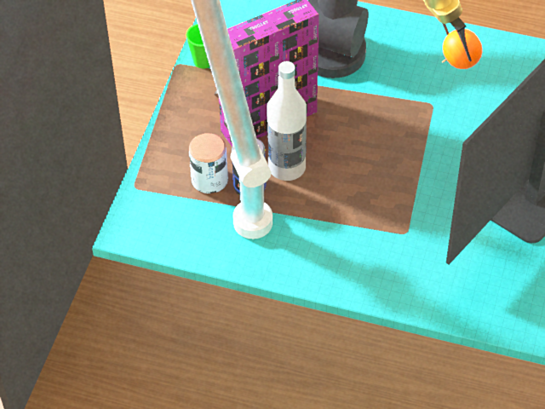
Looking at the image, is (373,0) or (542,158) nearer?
(542,158)

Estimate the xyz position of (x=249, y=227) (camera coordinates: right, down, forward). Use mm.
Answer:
(-46, 44, 2931)

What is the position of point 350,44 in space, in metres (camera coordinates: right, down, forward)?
(0.163, -0.334, 3.121)

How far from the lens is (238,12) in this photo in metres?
3.328

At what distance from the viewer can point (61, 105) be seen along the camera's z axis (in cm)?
348.8

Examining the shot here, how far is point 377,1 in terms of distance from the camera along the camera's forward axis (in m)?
4.554

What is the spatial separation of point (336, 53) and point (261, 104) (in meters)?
0.253

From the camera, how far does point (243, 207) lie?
291.1cm

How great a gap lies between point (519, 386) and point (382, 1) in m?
1.374

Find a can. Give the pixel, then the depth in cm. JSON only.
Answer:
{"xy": [209, 163], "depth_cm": 294.1}

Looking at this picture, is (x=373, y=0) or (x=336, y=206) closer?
(x=336, y=206)

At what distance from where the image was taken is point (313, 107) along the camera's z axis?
313.2 centimetres

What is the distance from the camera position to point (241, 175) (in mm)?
2799

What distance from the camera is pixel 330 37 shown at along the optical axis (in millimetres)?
3129

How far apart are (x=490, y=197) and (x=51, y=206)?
1216 mm

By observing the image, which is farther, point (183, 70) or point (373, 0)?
point (373, 0)

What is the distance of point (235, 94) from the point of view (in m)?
2.613

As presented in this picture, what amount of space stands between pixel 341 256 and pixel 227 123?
15.94 inches
